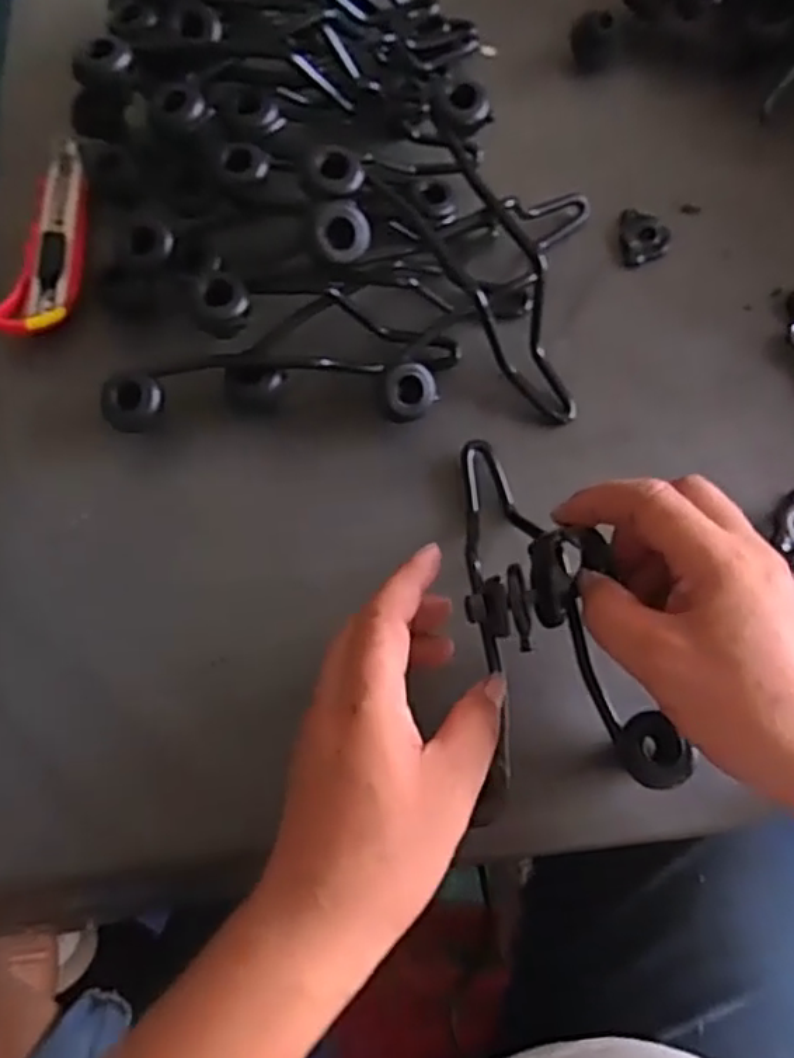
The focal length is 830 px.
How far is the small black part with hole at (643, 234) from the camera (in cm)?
52.5
